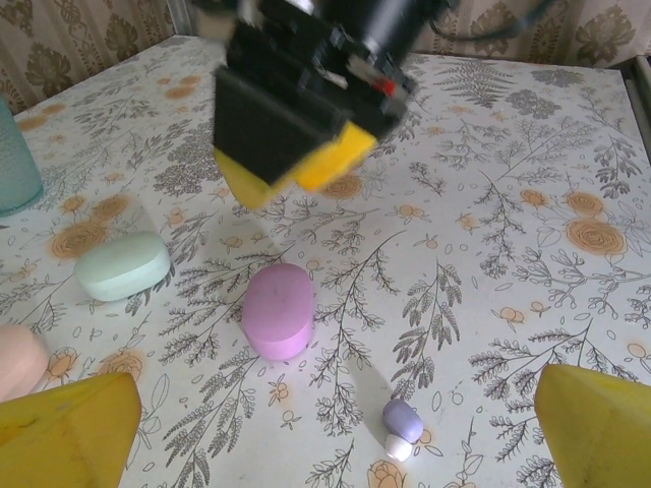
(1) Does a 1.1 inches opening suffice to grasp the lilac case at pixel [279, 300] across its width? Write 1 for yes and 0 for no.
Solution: 0
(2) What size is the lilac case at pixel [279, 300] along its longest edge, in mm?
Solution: 58
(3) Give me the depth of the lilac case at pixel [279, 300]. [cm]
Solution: 23.0
